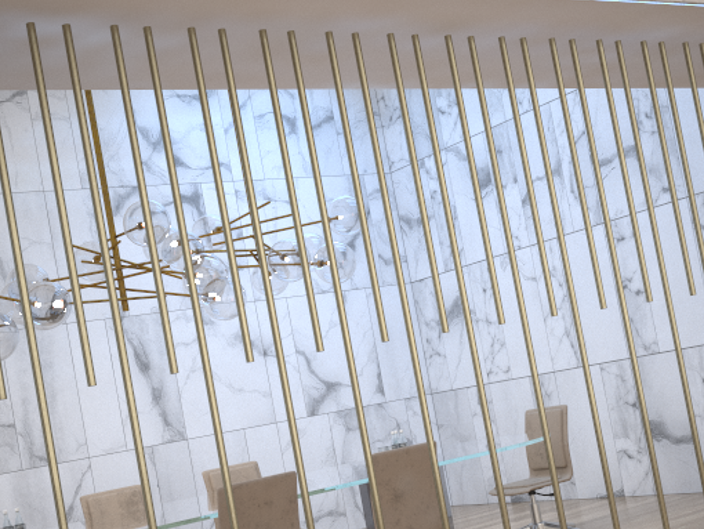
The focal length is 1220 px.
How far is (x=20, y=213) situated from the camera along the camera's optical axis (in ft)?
37.1

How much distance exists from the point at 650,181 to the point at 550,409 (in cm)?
234

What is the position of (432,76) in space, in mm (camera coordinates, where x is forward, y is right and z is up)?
(4844, 318, 734)

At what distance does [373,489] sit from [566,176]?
8.20m

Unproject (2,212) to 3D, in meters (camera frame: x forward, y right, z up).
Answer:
(11.22, -3.17, 0.47)

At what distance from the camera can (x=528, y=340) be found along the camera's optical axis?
13.4 ft

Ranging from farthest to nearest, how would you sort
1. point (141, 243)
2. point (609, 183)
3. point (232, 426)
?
point (232, 426), point (609, 183), point (141, 243)

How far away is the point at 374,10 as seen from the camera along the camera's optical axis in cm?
390

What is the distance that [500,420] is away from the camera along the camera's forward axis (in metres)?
12.5

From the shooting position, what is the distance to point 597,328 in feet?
37.0

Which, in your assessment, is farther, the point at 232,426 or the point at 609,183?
the point at 232,426

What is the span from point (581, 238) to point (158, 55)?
25.9 ft

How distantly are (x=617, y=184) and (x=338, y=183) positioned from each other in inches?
136

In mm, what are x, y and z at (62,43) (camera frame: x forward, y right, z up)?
(3694, -856, 652)

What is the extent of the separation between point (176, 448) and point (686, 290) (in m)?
4.96

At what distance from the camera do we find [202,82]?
141 inches

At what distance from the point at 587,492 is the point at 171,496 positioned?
156 inches

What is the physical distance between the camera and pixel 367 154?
1360cm

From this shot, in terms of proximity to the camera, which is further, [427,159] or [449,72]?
[427,159]

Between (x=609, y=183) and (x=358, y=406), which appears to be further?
(x=609, y=183)

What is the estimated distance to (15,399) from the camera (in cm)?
1093

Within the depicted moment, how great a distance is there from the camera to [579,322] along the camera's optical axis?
4.22 m

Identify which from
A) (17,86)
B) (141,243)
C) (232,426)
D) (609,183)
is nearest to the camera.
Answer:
(17,86)
